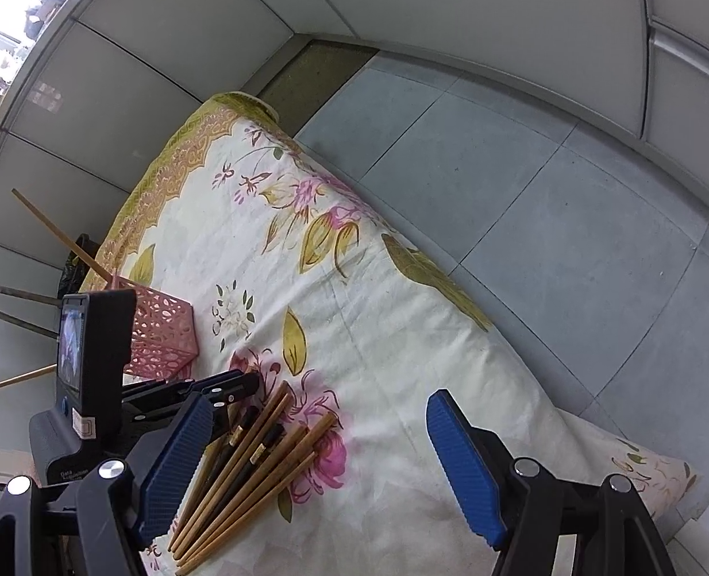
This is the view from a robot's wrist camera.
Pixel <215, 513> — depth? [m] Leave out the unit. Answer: 0.247
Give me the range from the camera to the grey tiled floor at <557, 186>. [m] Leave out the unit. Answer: 0.501
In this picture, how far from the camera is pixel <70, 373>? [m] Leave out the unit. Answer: 0.140
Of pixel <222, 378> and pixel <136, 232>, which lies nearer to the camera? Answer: pixel <222, 378>
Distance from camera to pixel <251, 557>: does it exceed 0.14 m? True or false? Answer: True.
